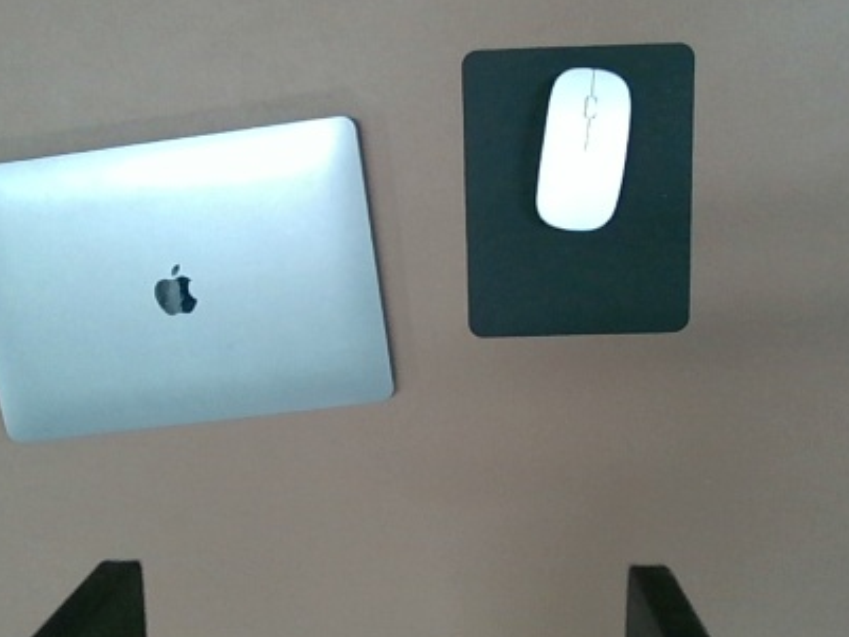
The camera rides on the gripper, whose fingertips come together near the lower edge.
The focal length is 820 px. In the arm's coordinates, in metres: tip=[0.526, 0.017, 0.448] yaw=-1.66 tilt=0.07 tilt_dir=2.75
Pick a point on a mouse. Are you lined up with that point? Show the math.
Mouse: pixel (583, 161)
Spot straight below the gripper: (436, 283)
Gap right in the picture ≈ 0.104 m
Gap up in the picture ≈ 0.089 m
Picture right, in the arm's axes = (cos(yaw), sin(yaw)) = (cos(-1.66), sin(-1.66)) = (-0.089, -0.996)
Picture up, in the arm's axes = (-sin(yaw), cos(yaw)) = (0.996, -0.089)
Move = gap right * picture right + gap up * picture up = 0.104 * (-0.089, -0.996) + 0.089 * (0.996, -0.089) = (0.079, -0.112) m
Target = tip + move = (0.526, 0.017) + (0.079, -0.112) = (0.605, -0.095) m
Length of the move = sqrt(0.079^2 + (-0.112)^2) = 0.137 m
Lined up (within 0.02 m)? 0.137 >= 0.02, so no
